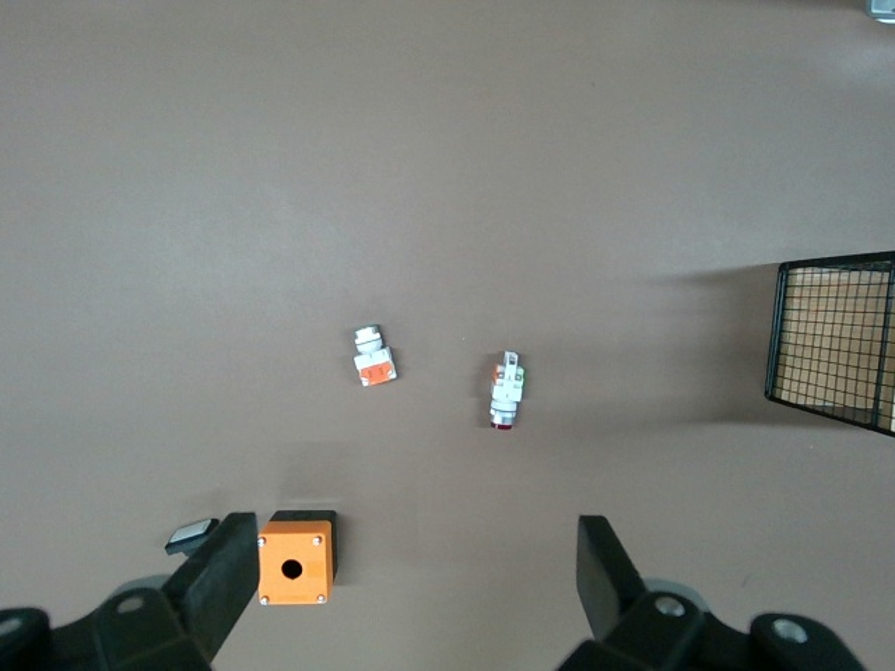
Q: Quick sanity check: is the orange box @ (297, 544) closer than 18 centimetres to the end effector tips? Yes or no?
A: no
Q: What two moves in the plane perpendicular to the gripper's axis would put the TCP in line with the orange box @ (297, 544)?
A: left: 15.1 centimetres, then down: 18.3 centimetres
